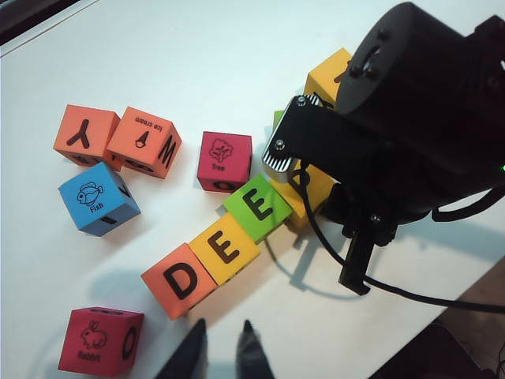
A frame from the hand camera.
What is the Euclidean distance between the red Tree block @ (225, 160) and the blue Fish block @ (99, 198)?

Close to 5.0 inches.

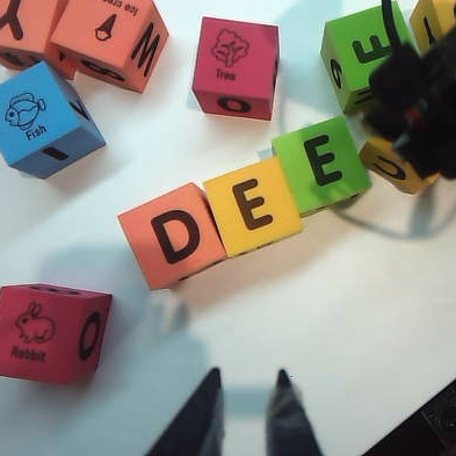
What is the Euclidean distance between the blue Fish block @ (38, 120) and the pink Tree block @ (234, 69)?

Close to 5.0 inches.

